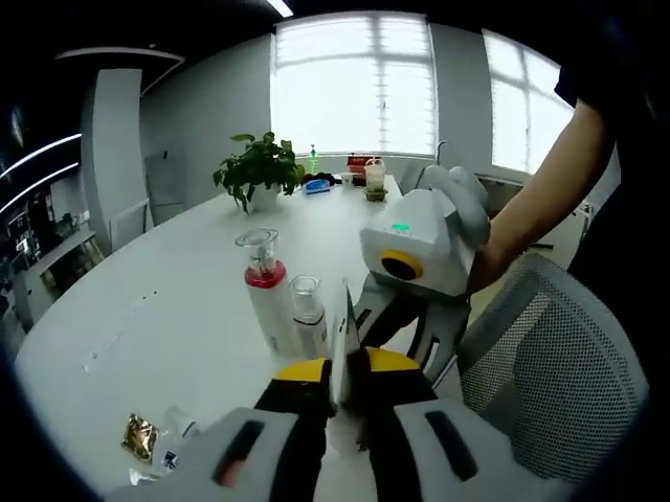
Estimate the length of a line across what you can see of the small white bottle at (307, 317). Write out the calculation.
Real span ≈ 3.1 cm
Opposite edges: (293, 319), (323, 315)
Span in pixels = √((323 − 293)² + (319 − 315)²) = 30 px
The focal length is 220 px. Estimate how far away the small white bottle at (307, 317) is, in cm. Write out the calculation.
Distance from the camera = focal length × real span ÷ span in pixels = 220 × 3.1 ÷ 30 = 22.7 cm
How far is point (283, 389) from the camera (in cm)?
7.5
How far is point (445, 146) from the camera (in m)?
1.928
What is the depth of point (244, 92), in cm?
192.3
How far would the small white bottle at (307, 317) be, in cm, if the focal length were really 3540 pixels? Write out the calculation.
Distance from the camera = focal length × real span ÷ span in pixels = 3540 × 3.1 ÷ 30 = 365.8 cm
